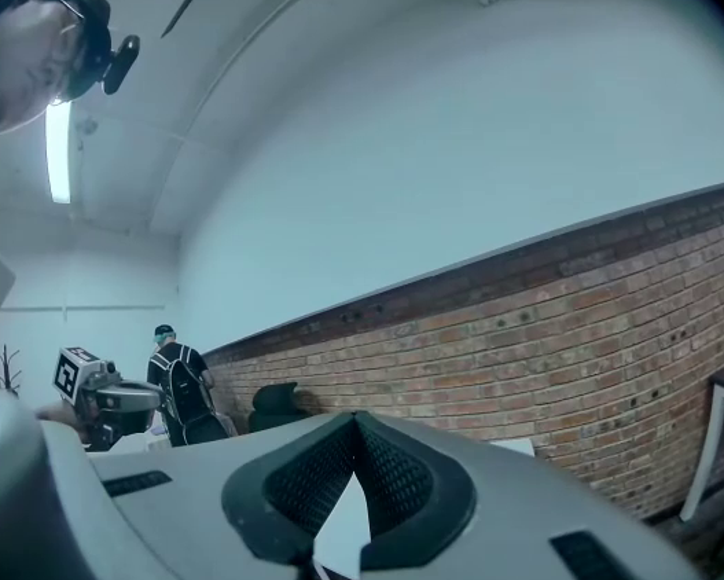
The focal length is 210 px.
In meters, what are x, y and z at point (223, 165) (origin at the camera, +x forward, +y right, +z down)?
(1.682, -1.340, -1.258)

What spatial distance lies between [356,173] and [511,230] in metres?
0.634

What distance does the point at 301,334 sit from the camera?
115.2 cm

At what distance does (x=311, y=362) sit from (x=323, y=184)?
92.5cm

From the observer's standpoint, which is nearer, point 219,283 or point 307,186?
point 307,186

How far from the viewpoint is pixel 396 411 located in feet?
2.693

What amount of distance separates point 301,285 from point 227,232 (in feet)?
3.275

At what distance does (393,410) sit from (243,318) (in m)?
1.071

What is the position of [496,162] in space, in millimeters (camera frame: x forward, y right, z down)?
(567, 435, -420)

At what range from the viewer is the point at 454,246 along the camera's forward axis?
0.632 meters

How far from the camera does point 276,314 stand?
1.053m

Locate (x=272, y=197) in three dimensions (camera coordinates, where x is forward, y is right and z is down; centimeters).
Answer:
(114.3, -52.4, -56.1)

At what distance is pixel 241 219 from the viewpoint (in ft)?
4.386

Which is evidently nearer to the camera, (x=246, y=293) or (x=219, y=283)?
(x=246, y=293)

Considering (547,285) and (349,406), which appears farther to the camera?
(349,406)

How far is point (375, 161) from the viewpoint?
2.616ft

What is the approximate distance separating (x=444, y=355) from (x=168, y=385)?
1.760 metres

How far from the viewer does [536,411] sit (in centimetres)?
54.4

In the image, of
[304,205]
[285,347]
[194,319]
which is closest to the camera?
[304,205]

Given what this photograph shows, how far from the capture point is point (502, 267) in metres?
0.669

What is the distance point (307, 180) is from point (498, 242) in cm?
90.9

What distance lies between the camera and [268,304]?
1099 millimetres

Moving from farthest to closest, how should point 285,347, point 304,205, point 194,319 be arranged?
point 194,319 > point 285,347 > point 304,205
